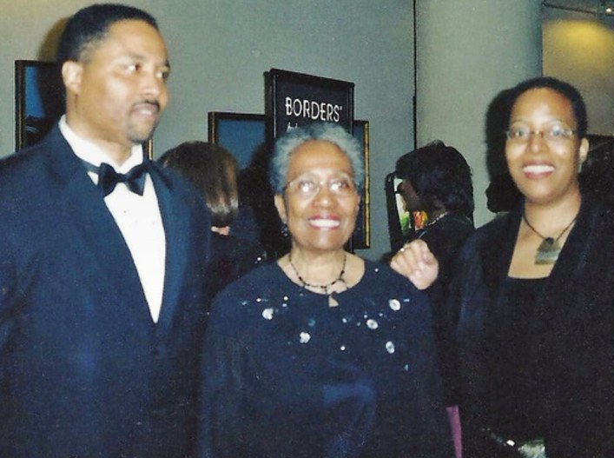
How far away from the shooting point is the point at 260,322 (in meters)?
1.81

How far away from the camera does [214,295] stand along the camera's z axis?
6.77ft

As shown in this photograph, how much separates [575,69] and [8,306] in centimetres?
803

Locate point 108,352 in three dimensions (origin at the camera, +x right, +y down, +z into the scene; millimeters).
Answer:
(-454, 282, 1724)

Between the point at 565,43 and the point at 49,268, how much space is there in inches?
309

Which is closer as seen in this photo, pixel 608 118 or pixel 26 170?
pixel 26 170

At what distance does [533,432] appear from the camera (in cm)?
193

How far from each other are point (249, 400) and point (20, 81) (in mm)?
3576

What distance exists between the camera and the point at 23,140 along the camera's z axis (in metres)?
4.66

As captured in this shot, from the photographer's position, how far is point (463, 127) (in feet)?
16.0

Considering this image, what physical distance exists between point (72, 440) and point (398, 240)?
4371mm

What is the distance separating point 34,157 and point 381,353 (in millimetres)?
941

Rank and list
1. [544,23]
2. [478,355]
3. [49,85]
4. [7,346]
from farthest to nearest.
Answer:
[544,23] → [49,85] → [478,355] → [7,346]

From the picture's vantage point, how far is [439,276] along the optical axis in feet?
7.93

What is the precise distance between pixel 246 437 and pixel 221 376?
15 centimetres

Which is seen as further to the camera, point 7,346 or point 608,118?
point 608,118

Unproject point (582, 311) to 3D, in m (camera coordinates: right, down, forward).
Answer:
(0.68, 0.21, 1.89)

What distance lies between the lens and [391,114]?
689 cm

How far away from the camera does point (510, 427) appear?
6.49 ft

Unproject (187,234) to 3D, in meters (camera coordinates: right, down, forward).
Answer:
(-0.30, 0.01, 1.92)

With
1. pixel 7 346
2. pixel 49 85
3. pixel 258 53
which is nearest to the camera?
pixel 7 346

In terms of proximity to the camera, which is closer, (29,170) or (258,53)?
(29,170)

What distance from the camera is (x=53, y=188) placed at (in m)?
1.74
